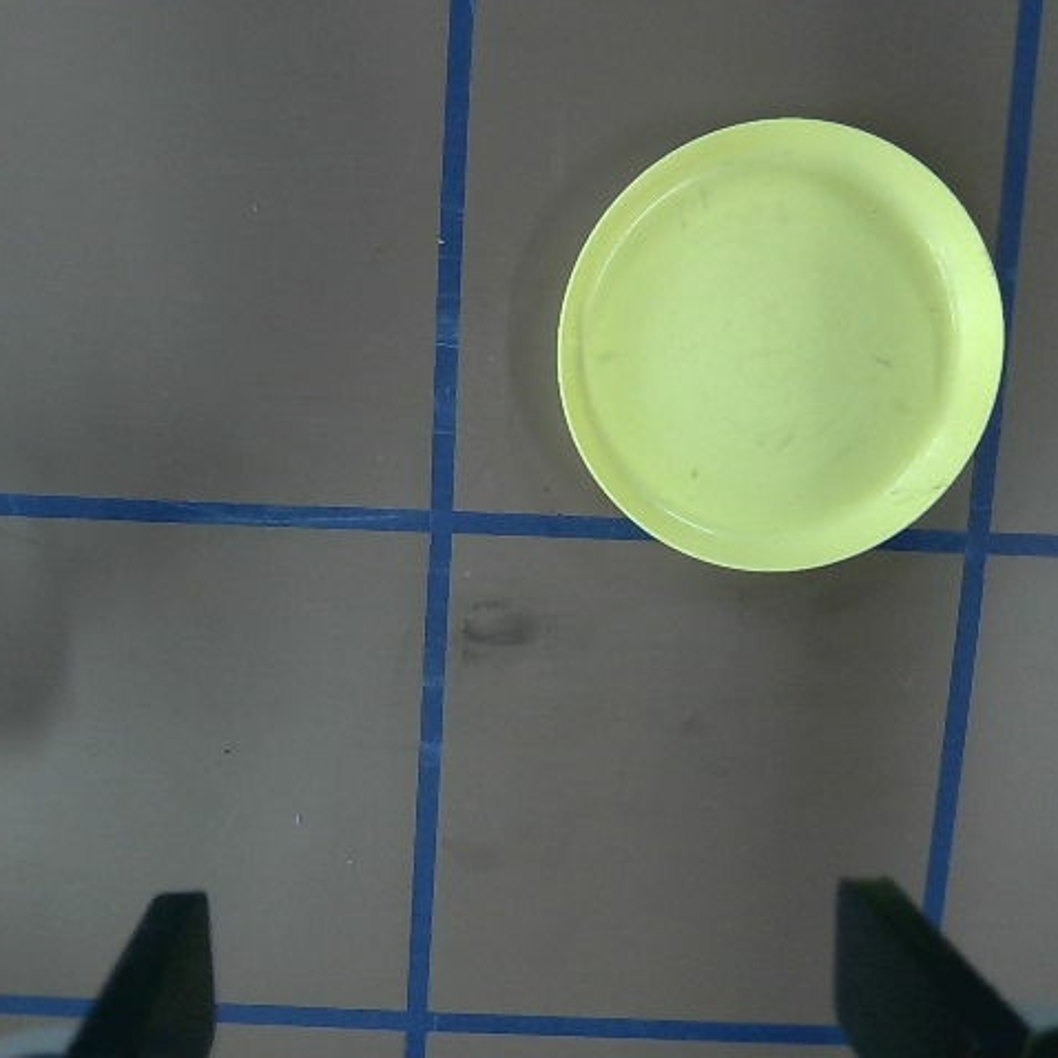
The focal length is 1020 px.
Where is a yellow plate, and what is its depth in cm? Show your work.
Pixel: (782, 341)
Edge pixels: (617, 509), (944, 181)
Size in the image = sqrt((944 - 617)**2 + (509 - 181)**2) = 463 px
Actual size ~ 18.7 cm
Distance from the camera = focal length * actual size / size in the image = 1020 * 18.7 / 463 = 41.2 cm
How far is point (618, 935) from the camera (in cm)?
48.1
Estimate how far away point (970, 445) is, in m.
0.431
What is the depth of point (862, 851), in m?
0.475
